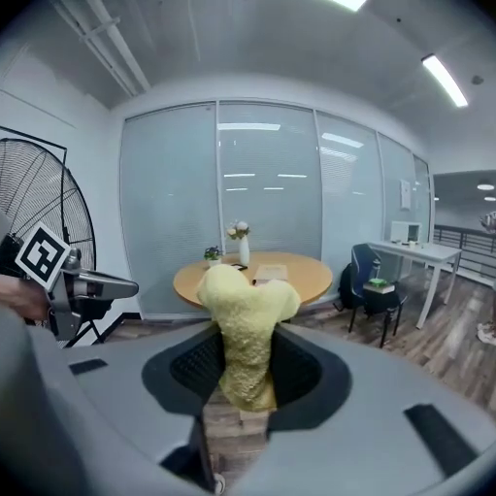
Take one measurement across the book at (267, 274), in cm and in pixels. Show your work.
True span ≈ 15.6 cm
Edge pixels: (255, 274), (287, 274)
Span in the image = 287 - 255 = 32 px
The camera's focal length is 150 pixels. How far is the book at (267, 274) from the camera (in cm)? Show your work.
Distance = focal length · true span / span in the image = 150 · 15.6 / 32 = 73.1 cm
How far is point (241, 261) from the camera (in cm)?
104.3
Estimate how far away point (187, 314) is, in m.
1.503
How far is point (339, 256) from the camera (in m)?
1.669
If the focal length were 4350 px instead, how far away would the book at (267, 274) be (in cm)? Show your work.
Distance = focal length · true span / span in the image = 4350 · 15.6 / 32 = 2120.6 cm
